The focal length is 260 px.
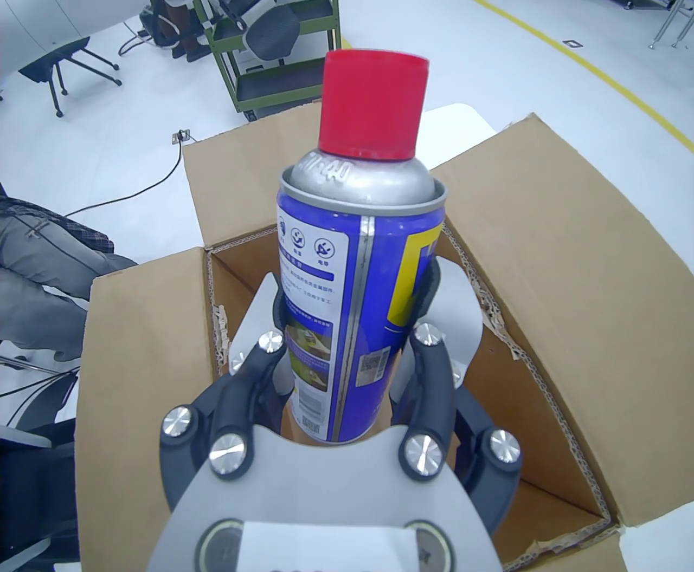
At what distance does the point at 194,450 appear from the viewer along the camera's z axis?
0.209 feet

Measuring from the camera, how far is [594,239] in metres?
0.182

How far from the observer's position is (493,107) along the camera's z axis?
136.1 centimetres

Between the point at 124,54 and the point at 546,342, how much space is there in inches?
127.71

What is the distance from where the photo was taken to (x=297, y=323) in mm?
106

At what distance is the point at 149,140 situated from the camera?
1.463 meters

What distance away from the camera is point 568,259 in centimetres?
18.5

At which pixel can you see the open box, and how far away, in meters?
(541, 244), 0.196 meters

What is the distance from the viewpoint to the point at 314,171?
8.2 centimetres

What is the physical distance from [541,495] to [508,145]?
0.306m

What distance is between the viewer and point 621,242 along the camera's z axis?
174 mm

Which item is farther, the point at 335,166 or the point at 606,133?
the point at 606,133

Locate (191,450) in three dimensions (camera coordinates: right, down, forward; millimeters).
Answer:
(-39, 45, 62)

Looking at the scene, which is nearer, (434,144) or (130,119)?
(434,144)

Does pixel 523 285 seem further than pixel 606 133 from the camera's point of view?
No

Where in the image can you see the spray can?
(354, 233)

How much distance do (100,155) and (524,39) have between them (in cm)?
288.3

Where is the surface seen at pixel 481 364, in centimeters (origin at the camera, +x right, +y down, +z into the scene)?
(13.6, 8.7, 24.7)

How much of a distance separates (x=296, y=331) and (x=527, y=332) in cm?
17.2
